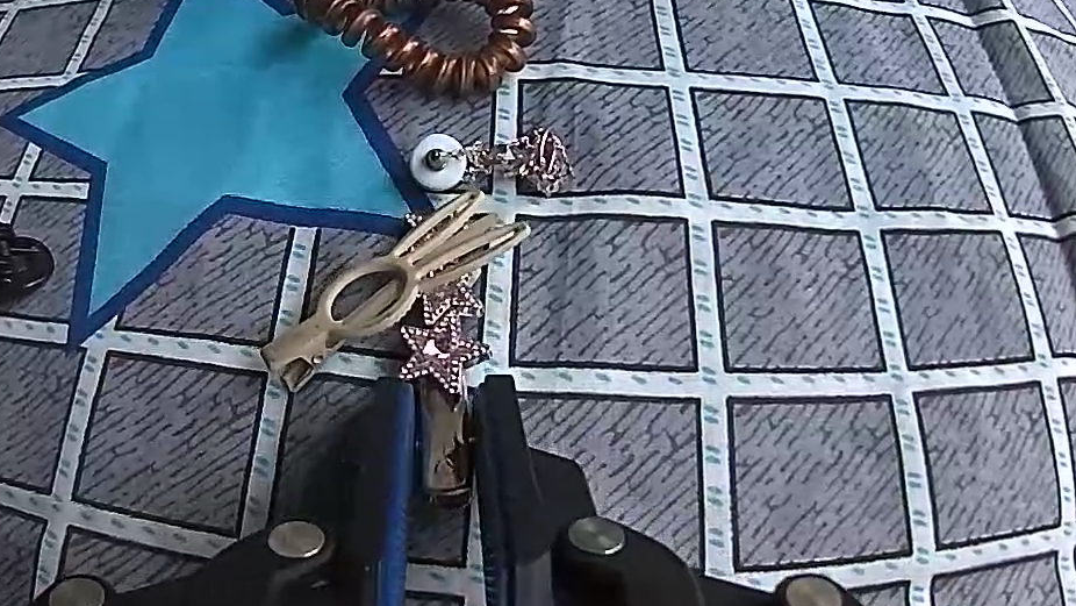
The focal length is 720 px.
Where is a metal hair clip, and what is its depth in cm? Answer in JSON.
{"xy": [459, 237], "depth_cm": 14.5}
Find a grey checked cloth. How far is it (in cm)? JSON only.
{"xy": [931, 285], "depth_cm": 13.3}
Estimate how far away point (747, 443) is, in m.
0.121
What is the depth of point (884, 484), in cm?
11.2
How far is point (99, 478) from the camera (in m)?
0.127
